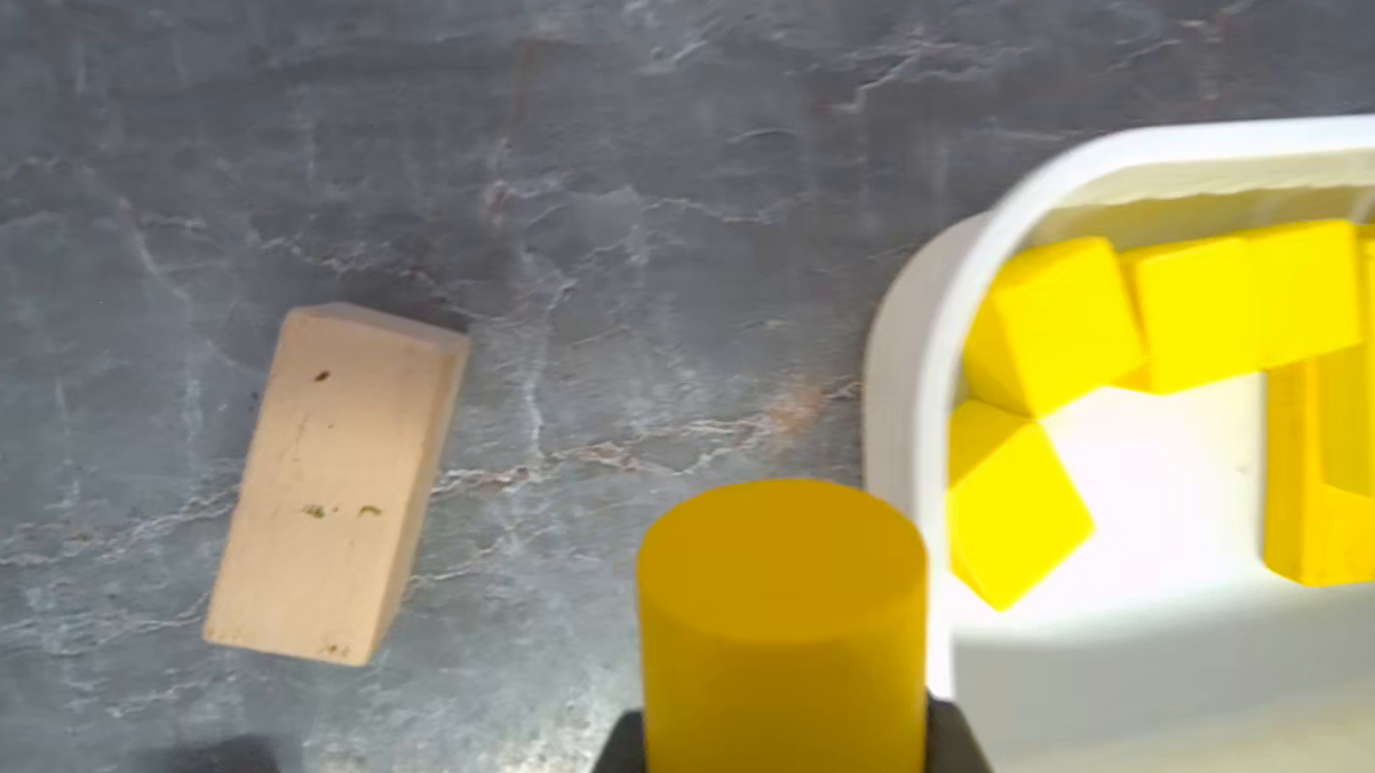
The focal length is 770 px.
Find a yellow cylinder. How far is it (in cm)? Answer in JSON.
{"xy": [784, 594], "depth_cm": 6.8}
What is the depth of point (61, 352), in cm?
15.9
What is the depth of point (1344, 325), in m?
0.188
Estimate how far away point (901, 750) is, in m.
0.071
